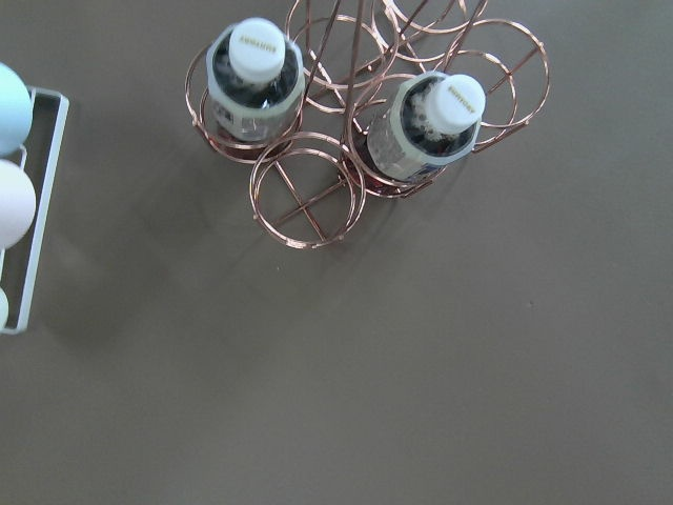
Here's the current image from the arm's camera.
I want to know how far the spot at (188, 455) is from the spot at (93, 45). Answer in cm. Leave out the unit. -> 41.2
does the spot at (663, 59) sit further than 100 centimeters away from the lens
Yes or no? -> no
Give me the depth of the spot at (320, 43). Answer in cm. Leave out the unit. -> 49.7
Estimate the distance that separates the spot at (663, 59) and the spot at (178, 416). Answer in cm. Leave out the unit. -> 62.9
